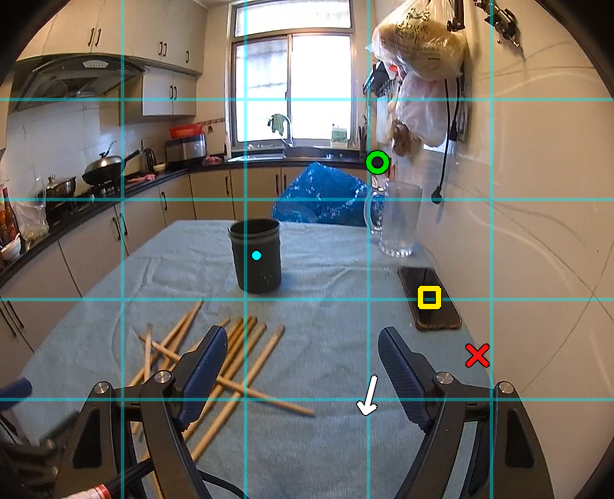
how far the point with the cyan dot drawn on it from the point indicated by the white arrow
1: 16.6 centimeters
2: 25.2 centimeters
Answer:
2
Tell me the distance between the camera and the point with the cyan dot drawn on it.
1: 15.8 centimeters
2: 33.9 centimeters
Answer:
2
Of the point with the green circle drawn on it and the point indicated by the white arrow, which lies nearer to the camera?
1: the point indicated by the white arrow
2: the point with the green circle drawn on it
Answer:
1
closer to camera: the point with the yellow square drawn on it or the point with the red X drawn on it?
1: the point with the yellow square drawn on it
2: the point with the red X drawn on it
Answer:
2
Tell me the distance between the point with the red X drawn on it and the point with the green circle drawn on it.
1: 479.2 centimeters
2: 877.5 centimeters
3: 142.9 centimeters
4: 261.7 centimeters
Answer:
3
